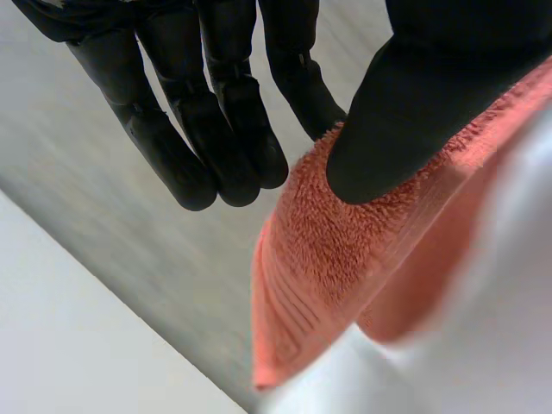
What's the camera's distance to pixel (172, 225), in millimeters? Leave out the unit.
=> 551
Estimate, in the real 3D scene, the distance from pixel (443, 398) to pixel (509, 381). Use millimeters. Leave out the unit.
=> 71
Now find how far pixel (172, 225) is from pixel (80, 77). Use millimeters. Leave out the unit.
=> 264
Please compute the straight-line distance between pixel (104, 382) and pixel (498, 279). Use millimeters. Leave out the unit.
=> 525
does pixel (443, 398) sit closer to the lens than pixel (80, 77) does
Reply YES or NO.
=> YES.
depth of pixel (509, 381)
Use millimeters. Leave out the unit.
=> 355
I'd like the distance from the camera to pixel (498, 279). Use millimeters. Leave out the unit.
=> 459
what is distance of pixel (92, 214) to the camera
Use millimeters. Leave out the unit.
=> 537
